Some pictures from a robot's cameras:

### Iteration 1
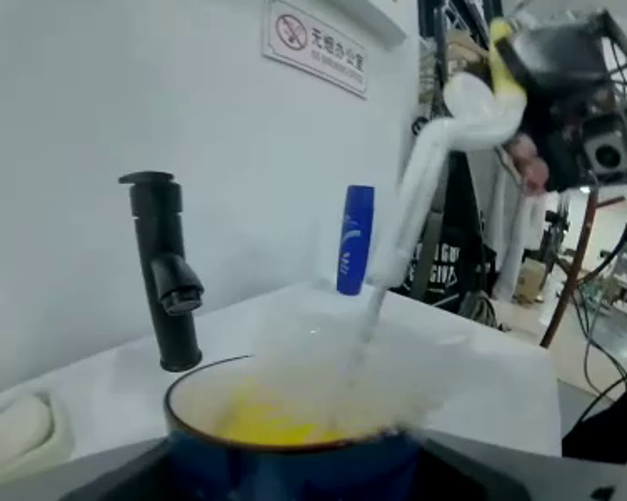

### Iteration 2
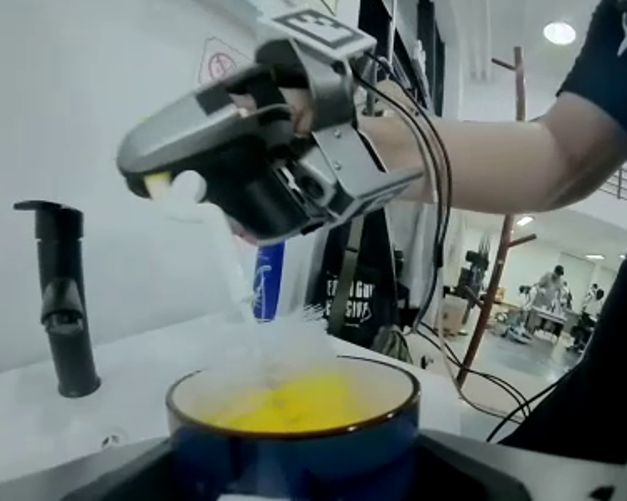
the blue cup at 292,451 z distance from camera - 0.051 m.
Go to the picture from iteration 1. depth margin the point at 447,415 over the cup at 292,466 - 0.141 m.
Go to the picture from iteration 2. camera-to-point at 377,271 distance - 0.606 m.
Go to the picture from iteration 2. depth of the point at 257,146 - 0.171 m.
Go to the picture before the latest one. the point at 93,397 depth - 0.156 m.
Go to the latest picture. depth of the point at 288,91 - 0.158 m.
